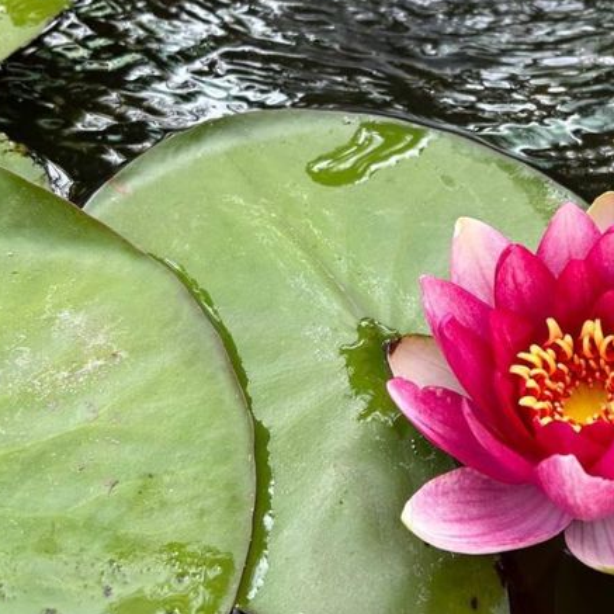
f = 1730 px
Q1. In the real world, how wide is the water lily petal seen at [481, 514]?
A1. 1.6 centimeters

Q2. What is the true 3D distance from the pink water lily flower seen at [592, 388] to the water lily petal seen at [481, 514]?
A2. 3.7 centimeters

